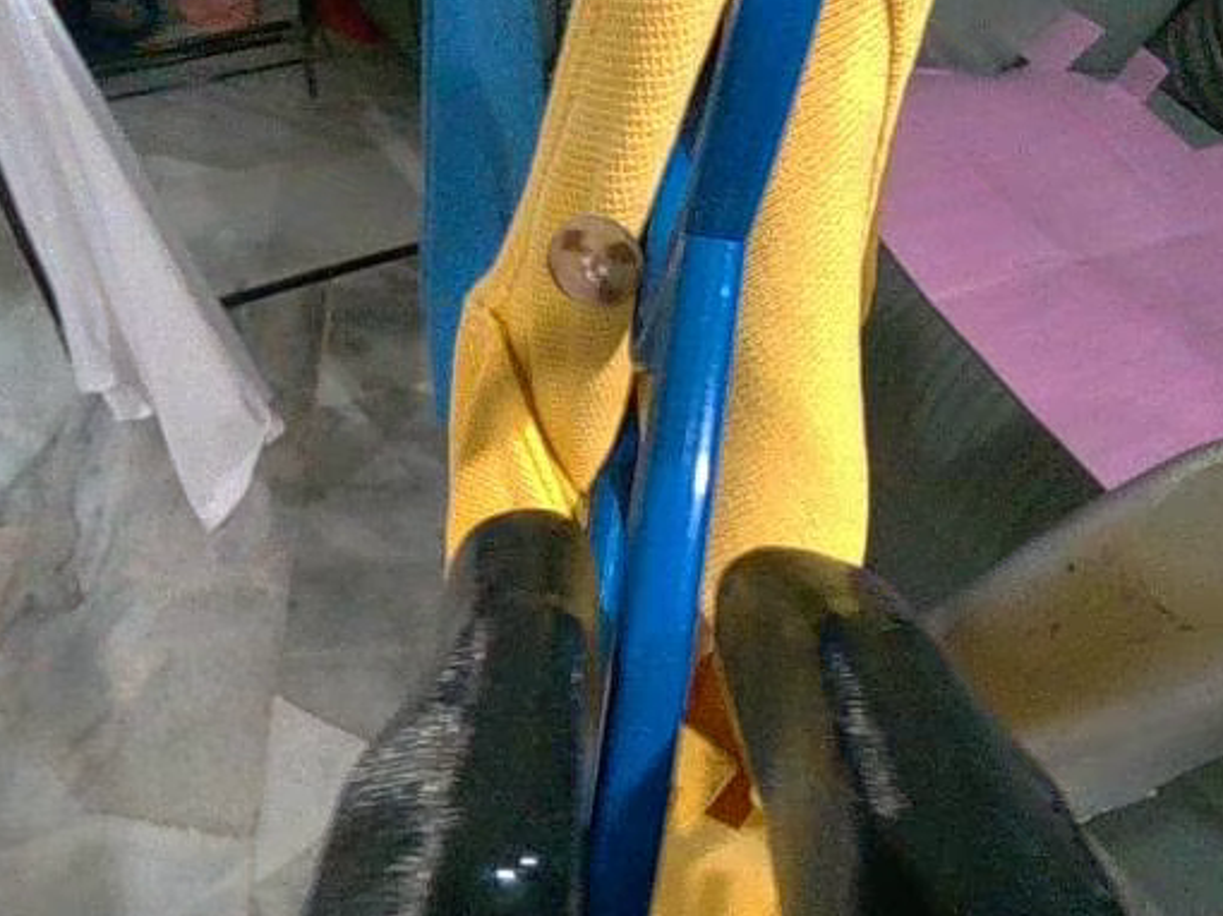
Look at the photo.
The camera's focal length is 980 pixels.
Find the distance between the small brown button located at (593, 255) and the camera. Approx. 11.2 cm
Ignore everything else; how wide is the small brown button located at (593, 255)? Approx. 1.1 cm
The yellow cloth located at (545, 363) — depth? Approx. 12.0 cm
What is the true 3D distance from the yellow cloth located at (545, 363) to the small brown button located at (593, 255)? Approx. 1.5 cm
